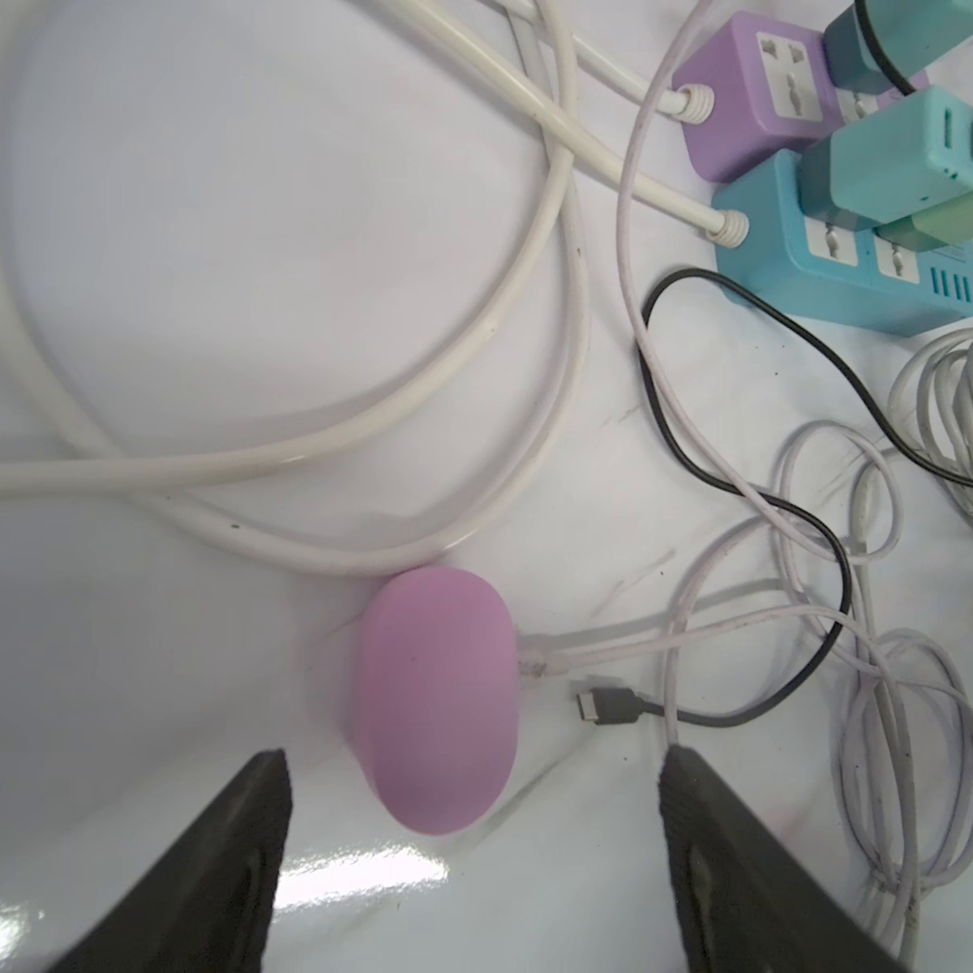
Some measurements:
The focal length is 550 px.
Someone directly behind the camera, looking where it looks, wants to face the plug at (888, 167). Should they turn right or left? Right.
Laying a cloth over one half of the frame, right or left, which half leaves the plug covered? Right.
Suppose the teal power strip at (823, 272) is slid to the right in the camera's view while the gripper stays still. Relative to the gripper, is the teal power strip at (823, 272) moving toward it or away from it? Away from it.
Rotating the image by a full turn, which half holds the purple power strip at (780, 106), left or right? Right.
Counting everything to the gripper's left as seen by the camera, is the teal power strip at (823, 272) one of the things counted? No.
